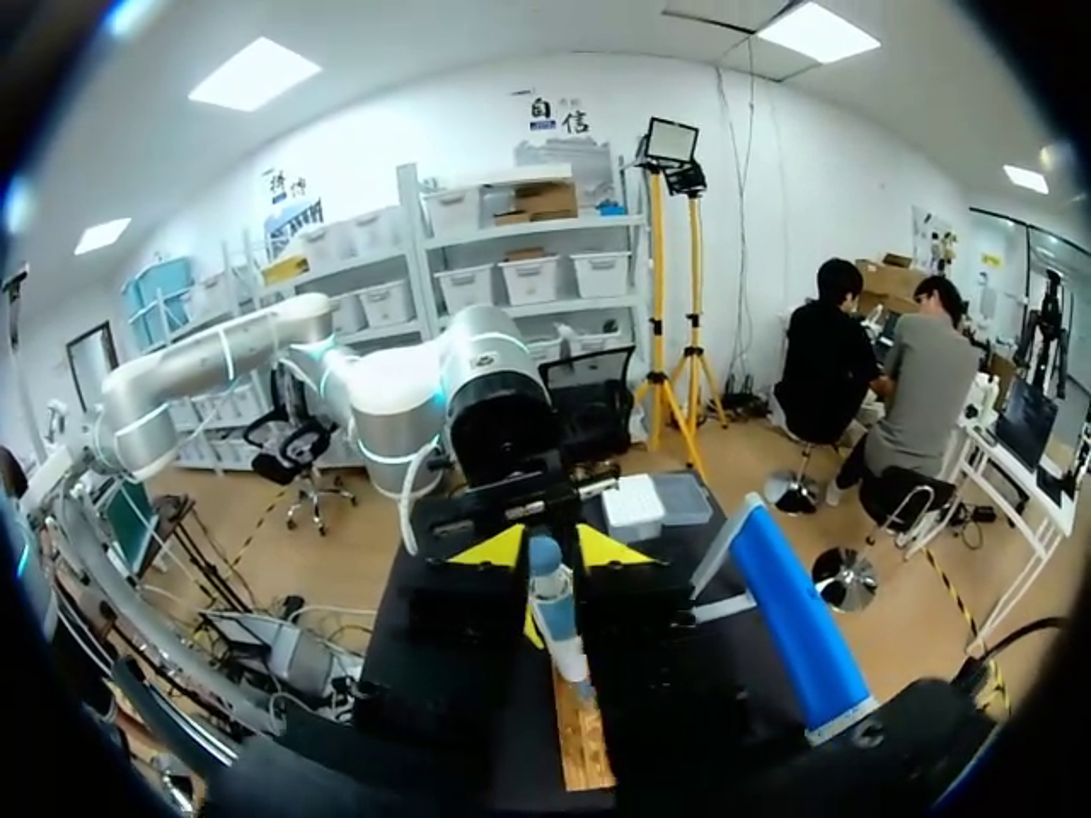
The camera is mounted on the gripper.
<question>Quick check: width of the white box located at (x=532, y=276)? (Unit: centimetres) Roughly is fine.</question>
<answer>25 centimetres</answer>
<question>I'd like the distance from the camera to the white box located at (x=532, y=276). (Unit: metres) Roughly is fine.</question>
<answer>1.70 metres</answer>
